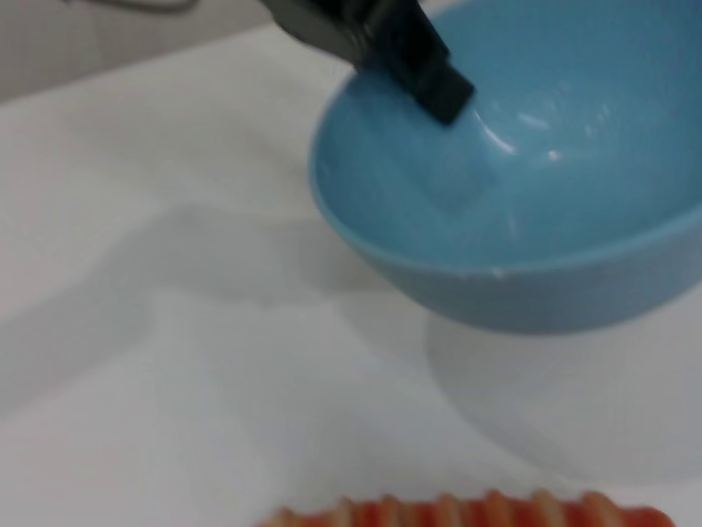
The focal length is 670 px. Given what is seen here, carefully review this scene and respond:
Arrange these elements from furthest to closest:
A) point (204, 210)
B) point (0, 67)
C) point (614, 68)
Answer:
point (0, 67) → point (204, 210) → point (614, 68)

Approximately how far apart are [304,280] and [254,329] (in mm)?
38

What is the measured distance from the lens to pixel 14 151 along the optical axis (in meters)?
0.441

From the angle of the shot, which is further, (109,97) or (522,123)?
(109,97)

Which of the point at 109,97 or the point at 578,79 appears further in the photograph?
the point at 109,97

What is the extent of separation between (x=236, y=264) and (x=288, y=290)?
0.035m

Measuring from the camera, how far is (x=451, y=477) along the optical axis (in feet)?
0.807

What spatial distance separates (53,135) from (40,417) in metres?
0.242

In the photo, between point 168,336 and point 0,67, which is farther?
point 0,67

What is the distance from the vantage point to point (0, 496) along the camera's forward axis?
250mm

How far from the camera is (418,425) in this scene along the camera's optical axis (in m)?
0.263

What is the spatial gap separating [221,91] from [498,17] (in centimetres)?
28.6

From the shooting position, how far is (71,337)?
31.1cm

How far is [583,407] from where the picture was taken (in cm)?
26.6

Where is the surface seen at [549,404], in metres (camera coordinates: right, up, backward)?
(0.079, -0.056, -0.268)

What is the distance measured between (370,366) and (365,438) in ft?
0.118

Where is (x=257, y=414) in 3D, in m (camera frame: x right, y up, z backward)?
(-0.038, -0.061, -0.272)

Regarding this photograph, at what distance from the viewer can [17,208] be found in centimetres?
39.2

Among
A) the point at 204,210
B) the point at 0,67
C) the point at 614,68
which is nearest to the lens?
the point at 614,68

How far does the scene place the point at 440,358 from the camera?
289 mm

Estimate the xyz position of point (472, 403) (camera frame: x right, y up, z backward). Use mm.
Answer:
(49, -56, -270)

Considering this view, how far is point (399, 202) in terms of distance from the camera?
240 millimetres

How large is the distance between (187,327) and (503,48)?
0.182m
